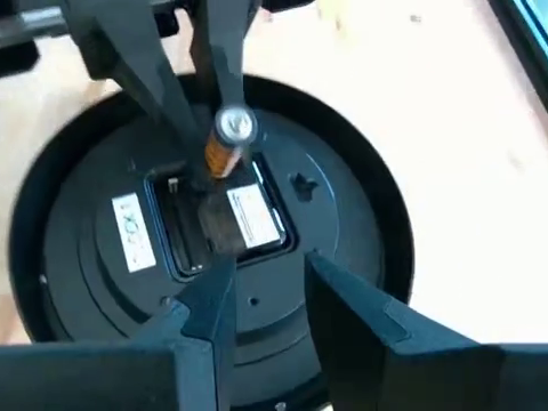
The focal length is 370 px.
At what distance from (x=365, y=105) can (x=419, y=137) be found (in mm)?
47

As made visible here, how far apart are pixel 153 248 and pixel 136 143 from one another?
6.6cm

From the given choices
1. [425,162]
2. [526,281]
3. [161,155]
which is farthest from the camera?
[425,162]

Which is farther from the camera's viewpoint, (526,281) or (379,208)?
(526,281)

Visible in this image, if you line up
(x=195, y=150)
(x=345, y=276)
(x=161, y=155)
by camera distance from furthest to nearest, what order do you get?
(x=161, y=155) > (x=195, y=150) > (x=345, y=276)

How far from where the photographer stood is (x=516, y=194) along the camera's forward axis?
0.899ft

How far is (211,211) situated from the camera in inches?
7.44

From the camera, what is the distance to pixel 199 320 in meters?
0.066

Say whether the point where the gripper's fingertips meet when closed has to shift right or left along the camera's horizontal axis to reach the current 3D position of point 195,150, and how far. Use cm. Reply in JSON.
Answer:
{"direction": "left", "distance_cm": 3.4}

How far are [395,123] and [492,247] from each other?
109 millimetres

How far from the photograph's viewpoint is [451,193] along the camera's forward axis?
0.266m

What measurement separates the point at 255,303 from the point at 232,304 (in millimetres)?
91

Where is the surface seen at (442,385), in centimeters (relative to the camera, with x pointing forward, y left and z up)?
(4.6, -2.0, -2.2)

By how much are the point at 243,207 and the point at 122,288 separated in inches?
2.78

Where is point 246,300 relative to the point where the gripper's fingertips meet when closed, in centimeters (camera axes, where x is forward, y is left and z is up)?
(6.2, 1.4, -2.5)

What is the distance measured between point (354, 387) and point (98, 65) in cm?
15.8

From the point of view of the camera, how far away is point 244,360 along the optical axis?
0.168 m

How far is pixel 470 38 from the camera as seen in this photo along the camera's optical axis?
14.13 inches

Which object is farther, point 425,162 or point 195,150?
point 425,162

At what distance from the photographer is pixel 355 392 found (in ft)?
0.235

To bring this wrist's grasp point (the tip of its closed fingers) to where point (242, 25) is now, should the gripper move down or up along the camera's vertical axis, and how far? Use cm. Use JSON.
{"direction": "up", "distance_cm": 9.2}

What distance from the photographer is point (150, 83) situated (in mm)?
139

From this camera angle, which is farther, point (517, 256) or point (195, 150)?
point (517, 256)

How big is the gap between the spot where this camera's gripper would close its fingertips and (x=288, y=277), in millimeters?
72

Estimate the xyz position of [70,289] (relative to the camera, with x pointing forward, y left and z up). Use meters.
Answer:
(0.168, 0.097, -0.040)

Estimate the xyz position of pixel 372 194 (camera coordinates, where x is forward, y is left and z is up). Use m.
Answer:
(0.218, -0.056, 0.006)

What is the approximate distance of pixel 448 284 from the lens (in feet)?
0.757
